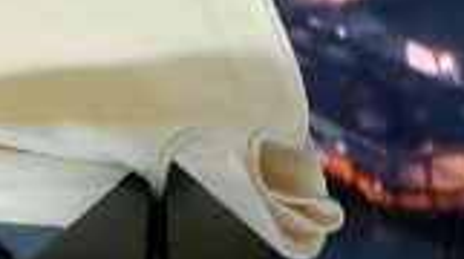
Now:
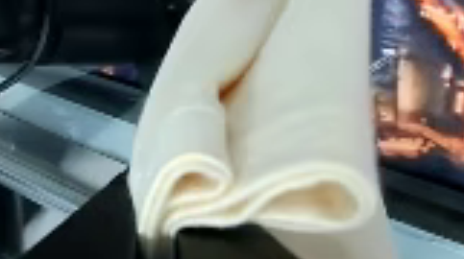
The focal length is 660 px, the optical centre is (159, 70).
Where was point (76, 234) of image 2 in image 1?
on the gripper
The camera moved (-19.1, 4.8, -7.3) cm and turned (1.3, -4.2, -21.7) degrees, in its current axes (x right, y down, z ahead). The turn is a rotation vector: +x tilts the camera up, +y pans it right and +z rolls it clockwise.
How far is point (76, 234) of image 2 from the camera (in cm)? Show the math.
Same point in image 1: it moves with the camera, so can't triangulate
Depth by eye ~ 14.0 cm
